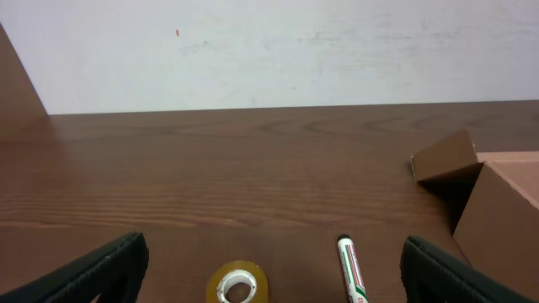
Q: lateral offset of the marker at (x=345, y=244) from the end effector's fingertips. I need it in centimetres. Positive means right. 7.4
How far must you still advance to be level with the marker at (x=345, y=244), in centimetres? 13.5
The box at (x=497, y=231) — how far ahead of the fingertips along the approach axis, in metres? 0.106
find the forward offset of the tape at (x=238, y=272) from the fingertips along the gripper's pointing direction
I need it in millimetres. 106
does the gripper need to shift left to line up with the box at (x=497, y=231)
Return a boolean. false
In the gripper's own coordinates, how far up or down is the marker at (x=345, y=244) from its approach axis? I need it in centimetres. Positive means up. -13.2
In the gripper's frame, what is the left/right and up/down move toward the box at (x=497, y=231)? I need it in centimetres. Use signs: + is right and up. [19.1, -9.0]
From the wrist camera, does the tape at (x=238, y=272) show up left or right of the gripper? left
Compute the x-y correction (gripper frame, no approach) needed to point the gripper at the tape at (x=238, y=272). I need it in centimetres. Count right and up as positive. [-3.0, -13.9]
